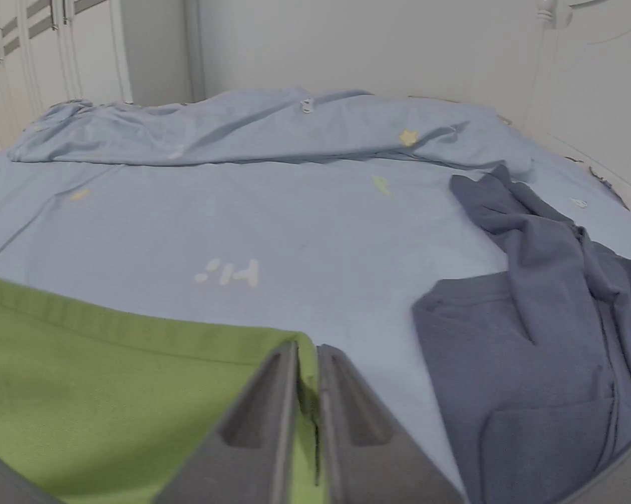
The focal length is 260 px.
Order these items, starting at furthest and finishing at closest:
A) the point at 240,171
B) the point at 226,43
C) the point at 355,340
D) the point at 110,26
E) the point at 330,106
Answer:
the point at 226,43 → the point at 110,26 → the point at 330,106 → the point at 240,171 → the point at 355,340

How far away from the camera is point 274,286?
7.67 inches

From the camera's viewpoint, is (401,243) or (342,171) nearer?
(401,243)

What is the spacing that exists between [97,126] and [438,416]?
752 millimetres

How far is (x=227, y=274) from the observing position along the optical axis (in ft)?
0.658

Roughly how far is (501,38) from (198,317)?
1.422m

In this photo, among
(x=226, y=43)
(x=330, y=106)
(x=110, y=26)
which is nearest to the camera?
(x=330, y=106)

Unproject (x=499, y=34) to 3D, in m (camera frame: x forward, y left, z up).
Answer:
(0.754, -0.832, 0.915)

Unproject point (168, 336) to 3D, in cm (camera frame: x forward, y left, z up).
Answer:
(14.0, 8.6, -5.3)

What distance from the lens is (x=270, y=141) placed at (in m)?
0.378

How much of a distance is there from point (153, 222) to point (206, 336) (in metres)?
0.174

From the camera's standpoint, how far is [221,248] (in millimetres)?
224

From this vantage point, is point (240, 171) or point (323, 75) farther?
point (323, 75)

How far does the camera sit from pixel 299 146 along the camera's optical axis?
14.82 inches

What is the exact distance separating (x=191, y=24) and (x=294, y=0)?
56.8 cm

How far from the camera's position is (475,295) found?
183 mm

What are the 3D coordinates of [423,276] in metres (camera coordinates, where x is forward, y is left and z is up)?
(0.208, -0.089, -0.021)

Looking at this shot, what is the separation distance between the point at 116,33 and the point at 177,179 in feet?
3.238

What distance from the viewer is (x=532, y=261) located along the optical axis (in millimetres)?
191

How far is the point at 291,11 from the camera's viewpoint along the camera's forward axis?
917 millimetres

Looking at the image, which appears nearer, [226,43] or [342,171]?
[342,171]

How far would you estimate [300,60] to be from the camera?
1074 millimetres
